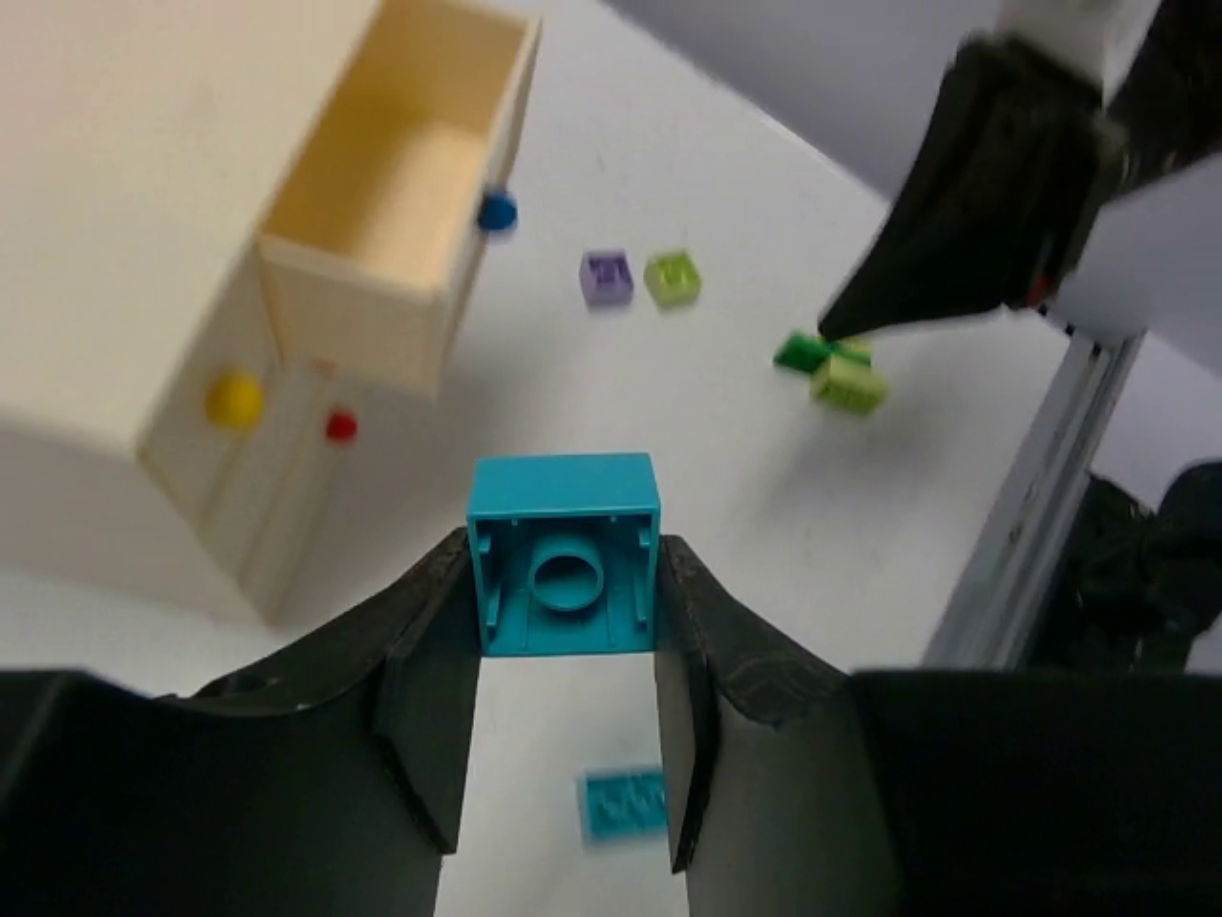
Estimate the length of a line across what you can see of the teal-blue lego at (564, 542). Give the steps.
Real span ≈ 3.8 cm
Endpoints: (562, 455), (568, 653)
Span in the image = √((568 - 562)² + (653 - 455)²) = 198 px
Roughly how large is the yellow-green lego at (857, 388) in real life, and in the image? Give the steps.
Real span ≈ 5.3 cm
Endpoints: (816, 372), (885, 399)
Span in the image = √((885 - 816)² + (399 - 372)²) = 74 px
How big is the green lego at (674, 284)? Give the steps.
Real span ≈ 4.1 cm
Endpoints: (663, 252), (681, 305)
Span in the image = √((681 - 663)² + (305 - 252)²) = 56 px
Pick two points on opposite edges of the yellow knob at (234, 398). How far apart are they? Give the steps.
Real span ≈ 2.0 cm
Endpoints: (234, 371), (234, 430)
Span in the image = 430 - 371 = 59 px
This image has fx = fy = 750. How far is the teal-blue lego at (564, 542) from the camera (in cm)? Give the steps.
Distance from the camera = focal length × real span / span in the image = 750 × 3.8 / 198 = 14.4 cm
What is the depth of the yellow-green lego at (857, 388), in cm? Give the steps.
Distance from the camera = focal length × real span / span in the image = 750 × 5.3 / 74 = 53.7 cm
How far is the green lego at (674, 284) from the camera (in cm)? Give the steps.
Distance from the camera = focal length × real span / span in the image = 750 × 4.1 / 56 = 54.9 cm
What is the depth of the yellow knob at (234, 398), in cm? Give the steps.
Distance from the camera = focal length × real span / span in the image = 750 × 2.0 / 59 = 25.4 cm
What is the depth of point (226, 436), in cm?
26.0
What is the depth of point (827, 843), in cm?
4.5
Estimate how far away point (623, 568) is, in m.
0.143
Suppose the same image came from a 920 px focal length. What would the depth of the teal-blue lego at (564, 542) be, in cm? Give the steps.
Distance from the camera = focal length × real span / span in the image = 920 × 3.8 / 198 = 17.7 cm
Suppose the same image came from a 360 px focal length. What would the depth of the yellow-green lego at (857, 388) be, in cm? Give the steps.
Distance from the camera = focal length × real span / span in the image = 360 × 5.3 / 74 = 25.8 cm
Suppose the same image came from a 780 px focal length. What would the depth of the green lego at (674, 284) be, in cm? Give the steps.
Distance from the camera = focal length × real span / span in the image = 780 × 4.1 / 56 = 57.1 cm
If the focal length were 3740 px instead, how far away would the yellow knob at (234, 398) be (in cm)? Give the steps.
Distance from the camera = focal length × real span / span in the image = 3740 × 2.0 / 59 = 126.8 cm
